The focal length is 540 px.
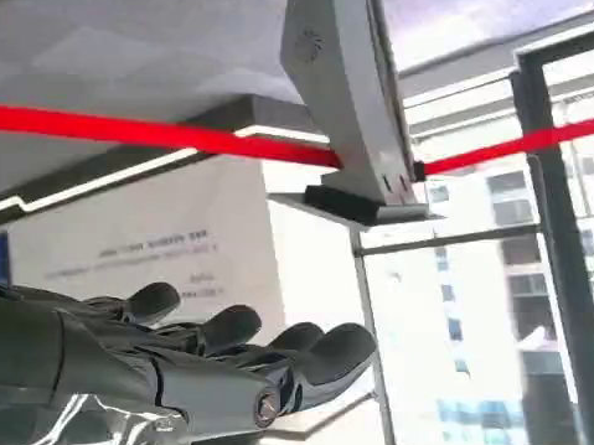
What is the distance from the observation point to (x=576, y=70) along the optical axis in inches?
133.94

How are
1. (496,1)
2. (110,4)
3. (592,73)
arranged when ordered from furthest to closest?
(592,73)
(496,1)
(110,4)

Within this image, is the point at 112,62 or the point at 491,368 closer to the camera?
the point at 112,62

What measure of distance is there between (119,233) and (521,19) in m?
3.058

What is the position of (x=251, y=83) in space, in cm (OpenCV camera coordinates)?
(-28.4, -84.3, 320.7)

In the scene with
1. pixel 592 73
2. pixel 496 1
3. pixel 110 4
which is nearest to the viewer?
pixel 110 4

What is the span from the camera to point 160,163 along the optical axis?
12.660 ft

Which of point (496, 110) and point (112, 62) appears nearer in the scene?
point (112, 62)

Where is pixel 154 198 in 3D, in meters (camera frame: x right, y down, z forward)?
(-1.066, -0.176, 3.898)

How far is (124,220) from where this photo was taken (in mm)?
4050

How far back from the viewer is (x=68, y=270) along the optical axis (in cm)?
440.5

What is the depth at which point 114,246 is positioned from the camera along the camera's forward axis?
411.6 cm

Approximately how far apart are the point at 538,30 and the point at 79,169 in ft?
11.391

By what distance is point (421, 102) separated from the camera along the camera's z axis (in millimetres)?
3681

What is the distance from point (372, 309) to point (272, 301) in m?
1.135

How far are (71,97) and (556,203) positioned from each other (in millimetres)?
2860

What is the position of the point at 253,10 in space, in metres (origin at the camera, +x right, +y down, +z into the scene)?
(-0.192, -0.927, 2.291)

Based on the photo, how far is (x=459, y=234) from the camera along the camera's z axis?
3.941m

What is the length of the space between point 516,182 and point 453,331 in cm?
112.9

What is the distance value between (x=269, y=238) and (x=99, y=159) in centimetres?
174.7

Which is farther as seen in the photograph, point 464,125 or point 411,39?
point 464,125

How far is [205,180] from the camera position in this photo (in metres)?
3.656

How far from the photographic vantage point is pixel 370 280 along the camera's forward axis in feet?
14.018
